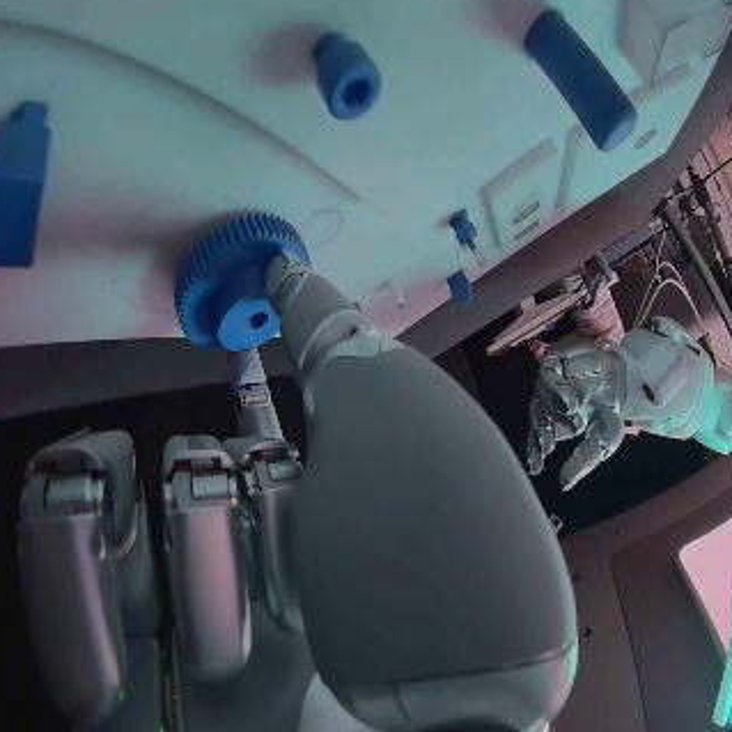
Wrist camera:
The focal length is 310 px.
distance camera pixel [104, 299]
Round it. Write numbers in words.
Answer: ten centimetres
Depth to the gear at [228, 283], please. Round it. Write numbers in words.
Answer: twelve centimetres
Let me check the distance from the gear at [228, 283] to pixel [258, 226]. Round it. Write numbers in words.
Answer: two centimetres
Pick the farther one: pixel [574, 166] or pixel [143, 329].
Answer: pixel [574, 166]
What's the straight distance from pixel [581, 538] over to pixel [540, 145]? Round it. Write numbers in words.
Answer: three hundred thirty centimetres
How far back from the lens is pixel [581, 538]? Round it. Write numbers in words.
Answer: two hundred forty centimetres
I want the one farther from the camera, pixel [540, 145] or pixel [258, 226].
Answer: pixel [540, 145]
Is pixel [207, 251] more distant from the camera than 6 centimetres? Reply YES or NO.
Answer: YES
